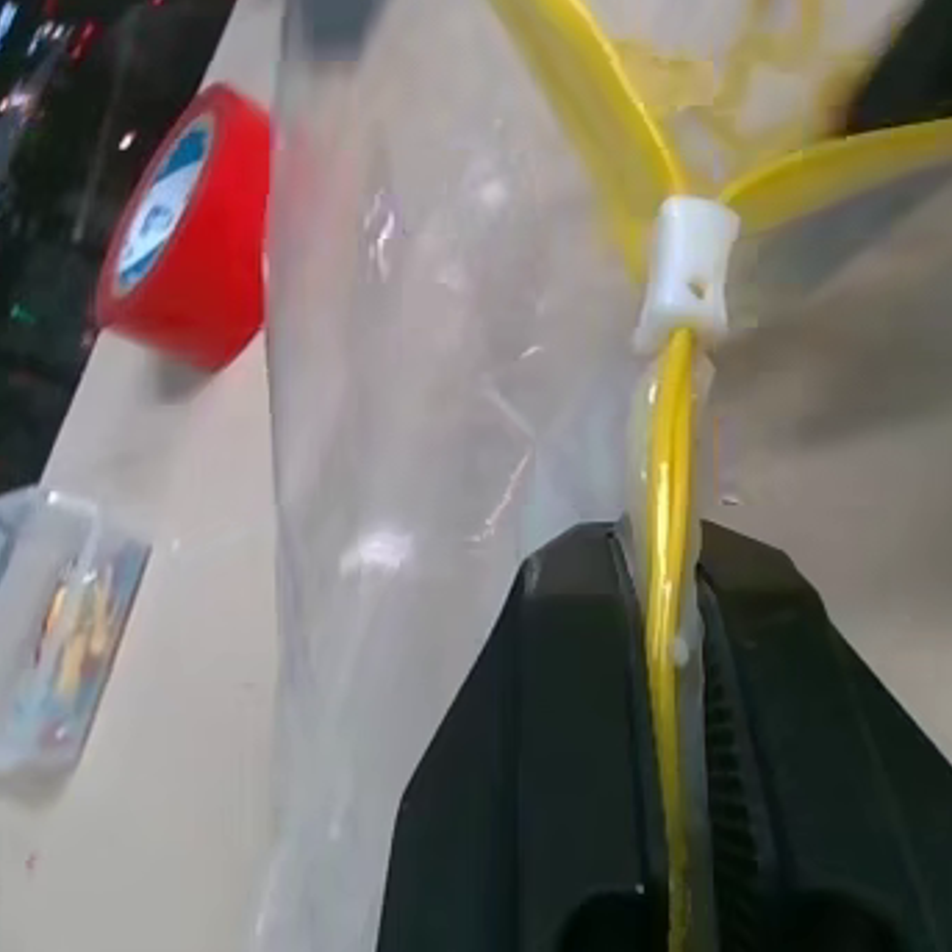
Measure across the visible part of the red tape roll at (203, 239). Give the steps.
Physical size ~ 9.9 cm
Endpoints: (160, 348), (257, 106)
Size in pixels = sqrt((257 - 160)**2 + (348 - 106)**2) = 261 px
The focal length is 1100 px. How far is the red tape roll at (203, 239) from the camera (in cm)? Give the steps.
Depth = focal length * physical size / size in pixels = 1100 * 9.9 / 261 = 41.7 cm
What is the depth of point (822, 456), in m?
0.173
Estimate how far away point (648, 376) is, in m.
0.091
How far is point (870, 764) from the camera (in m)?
0.066
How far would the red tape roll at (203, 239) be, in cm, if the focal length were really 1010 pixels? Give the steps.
Depth = focal length * physical size / size in pixels = 1010 * 9.9 / 261 = 38.3 cm
